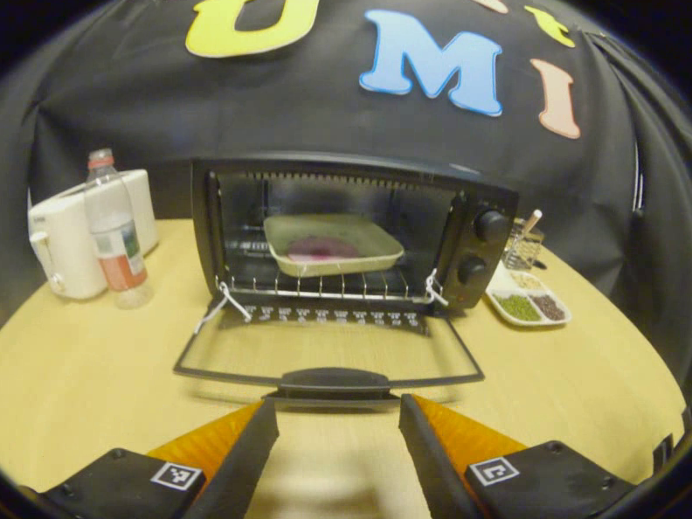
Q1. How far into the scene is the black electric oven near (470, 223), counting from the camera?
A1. Somewhere near 280 mm.

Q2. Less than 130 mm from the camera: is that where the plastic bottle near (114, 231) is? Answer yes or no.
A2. No.

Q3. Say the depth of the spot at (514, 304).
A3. I'd estimate 378 mm.

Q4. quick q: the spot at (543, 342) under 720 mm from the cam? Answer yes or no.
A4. Yes.

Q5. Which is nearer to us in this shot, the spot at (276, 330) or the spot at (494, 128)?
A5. Looks like the spot at (276, 330).

